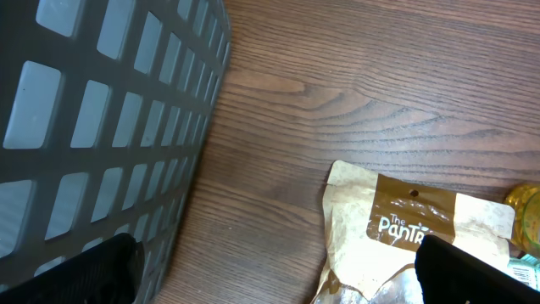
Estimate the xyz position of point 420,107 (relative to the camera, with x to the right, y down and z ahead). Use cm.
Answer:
(14.4, -4.3, 26.1)

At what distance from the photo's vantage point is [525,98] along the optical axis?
24.8 centimetres

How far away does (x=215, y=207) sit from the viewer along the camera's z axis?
0.957 ft

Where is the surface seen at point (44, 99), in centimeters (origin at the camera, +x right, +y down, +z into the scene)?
(-7.1, -1.6, 8.6)

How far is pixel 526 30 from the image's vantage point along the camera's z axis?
24.8 centimetres

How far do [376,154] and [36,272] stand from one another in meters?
0.257

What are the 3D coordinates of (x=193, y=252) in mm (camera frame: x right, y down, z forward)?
(-82, 108, 296)

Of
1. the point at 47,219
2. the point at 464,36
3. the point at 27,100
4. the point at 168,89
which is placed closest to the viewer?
the point at 27,100

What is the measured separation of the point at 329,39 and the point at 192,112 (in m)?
0.154

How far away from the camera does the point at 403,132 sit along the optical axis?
264mm

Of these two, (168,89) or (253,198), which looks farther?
(253,198)

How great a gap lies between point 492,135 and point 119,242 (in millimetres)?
307

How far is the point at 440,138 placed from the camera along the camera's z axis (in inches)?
10.19

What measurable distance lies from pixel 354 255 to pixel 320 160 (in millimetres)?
93

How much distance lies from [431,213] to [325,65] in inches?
6.58

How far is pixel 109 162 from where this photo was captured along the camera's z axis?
130 millimetres

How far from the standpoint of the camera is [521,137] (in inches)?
9.77

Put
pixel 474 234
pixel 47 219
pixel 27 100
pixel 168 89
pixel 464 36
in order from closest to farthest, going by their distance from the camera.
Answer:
pixel 27 100 < pixel 47 219 < pixel 168 89 < pixel 474 234 < pixel 464 36

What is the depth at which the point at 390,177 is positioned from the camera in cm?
26.4

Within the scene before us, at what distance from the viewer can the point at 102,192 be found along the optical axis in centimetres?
13.1

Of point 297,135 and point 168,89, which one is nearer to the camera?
point 168,89
